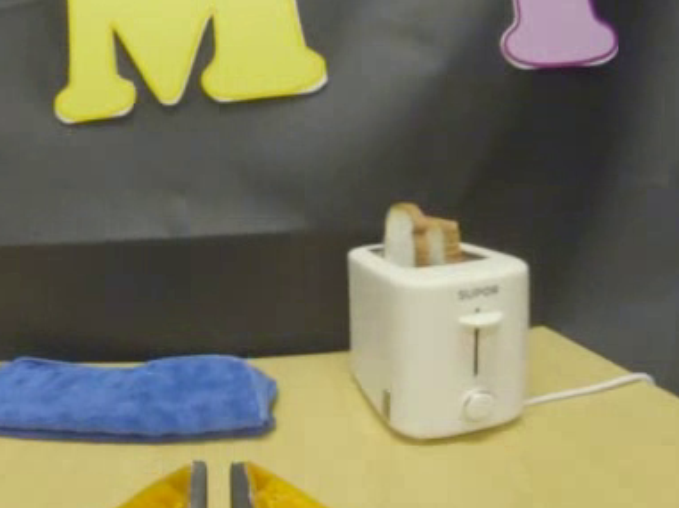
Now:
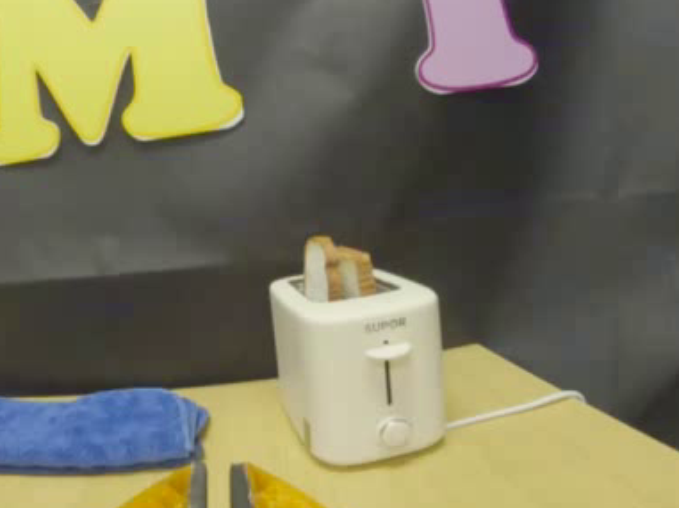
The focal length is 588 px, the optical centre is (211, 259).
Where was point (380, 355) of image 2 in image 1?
[472, 322]
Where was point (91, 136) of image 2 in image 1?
[169, 95]
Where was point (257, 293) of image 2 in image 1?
[334, 261]
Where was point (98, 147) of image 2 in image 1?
[176, 107]
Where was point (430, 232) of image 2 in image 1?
[506, 209]
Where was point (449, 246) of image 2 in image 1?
[525, 224]
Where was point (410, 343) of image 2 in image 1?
[502, 311]
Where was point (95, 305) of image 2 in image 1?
[164, 269]
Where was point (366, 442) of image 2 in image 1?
[449, 414]
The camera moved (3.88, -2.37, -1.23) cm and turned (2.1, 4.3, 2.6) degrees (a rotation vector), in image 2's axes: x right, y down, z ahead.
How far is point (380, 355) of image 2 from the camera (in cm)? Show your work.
Match in image 1: (472, 322)
Lens distortion: too large to triangulate
Depth ~ 45.3 cm
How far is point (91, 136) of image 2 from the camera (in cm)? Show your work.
Match in image 1: (169, 95)
Lens distortion: too large to triangulate
Depth ~ 75.7 cm
